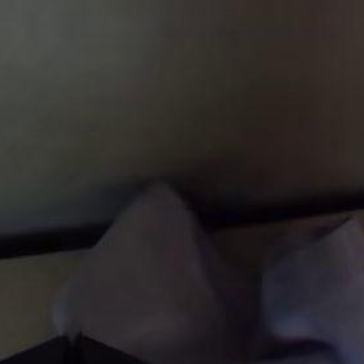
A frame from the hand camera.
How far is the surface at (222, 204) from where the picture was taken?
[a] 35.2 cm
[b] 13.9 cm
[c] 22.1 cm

[c]

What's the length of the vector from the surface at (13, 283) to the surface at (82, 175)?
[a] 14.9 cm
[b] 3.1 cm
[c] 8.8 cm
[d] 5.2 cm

[d]

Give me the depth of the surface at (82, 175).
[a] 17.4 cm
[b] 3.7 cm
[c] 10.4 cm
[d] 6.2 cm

[a]

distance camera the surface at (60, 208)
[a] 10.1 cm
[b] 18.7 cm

[b]

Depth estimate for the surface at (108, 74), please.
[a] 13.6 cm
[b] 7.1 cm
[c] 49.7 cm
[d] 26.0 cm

[a]

